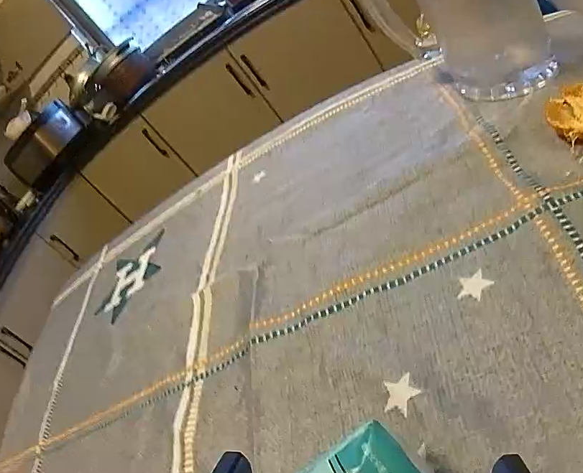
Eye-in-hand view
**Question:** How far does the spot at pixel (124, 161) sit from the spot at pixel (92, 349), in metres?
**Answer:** ~1.31 m

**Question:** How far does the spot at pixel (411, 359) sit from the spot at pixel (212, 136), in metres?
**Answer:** ~1.42 m

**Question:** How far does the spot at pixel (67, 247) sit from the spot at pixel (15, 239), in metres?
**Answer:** ~0.20 m

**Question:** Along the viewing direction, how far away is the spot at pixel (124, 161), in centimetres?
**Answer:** ~155 cm

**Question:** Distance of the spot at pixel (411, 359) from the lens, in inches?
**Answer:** ~7 in

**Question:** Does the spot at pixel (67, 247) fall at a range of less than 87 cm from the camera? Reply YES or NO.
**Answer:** NO

